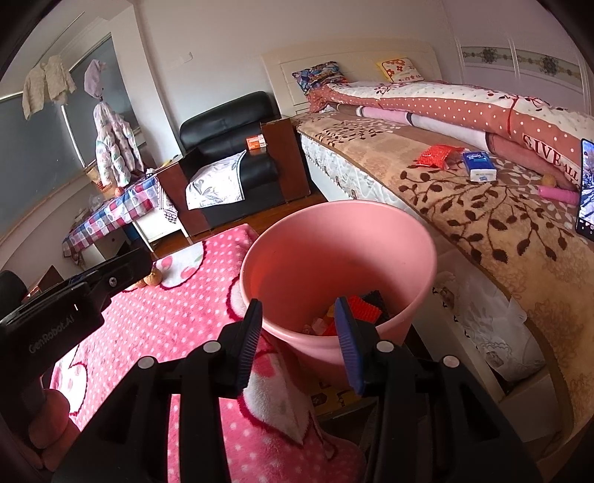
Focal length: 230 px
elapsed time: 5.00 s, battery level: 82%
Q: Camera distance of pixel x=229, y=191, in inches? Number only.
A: 51.8
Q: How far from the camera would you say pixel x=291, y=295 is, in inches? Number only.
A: 13.6
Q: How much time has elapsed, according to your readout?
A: The elapsed time is 5.00 s.
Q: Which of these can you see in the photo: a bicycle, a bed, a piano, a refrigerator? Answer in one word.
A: Bed
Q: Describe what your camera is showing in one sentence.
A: A black gripper is held over a pink polka-dot blanket in front of a large pink tub with a few items in it, in a bedroom with a patterned bed, a black leather seat and clothes hanging by the window.
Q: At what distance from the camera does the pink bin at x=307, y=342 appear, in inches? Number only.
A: 6.8
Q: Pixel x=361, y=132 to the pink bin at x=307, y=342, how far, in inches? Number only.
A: 29.5
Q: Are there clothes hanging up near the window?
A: Yes, a few pieces of clothing are hanging by the window.
